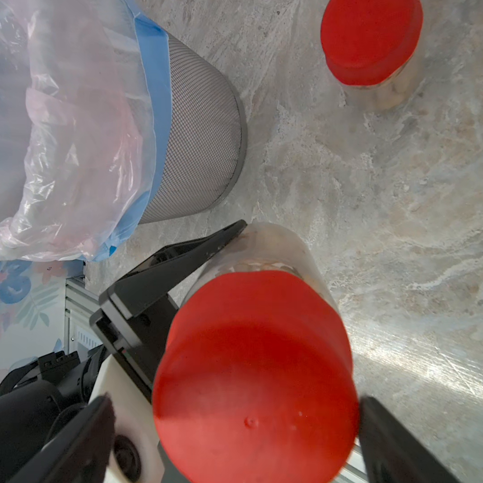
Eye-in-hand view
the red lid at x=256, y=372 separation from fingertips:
0.8 inches
